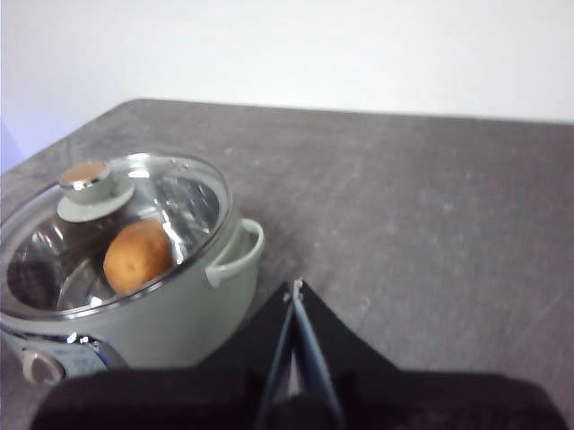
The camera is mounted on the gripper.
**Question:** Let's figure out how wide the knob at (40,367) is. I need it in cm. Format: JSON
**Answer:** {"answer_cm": 2.9}

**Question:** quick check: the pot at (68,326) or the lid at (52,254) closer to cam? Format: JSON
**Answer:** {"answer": "pot"}

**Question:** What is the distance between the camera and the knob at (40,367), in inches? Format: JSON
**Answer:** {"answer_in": 12.8}

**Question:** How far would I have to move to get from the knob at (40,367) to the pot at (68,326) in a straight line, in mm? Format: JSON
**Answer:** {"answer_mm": 51}

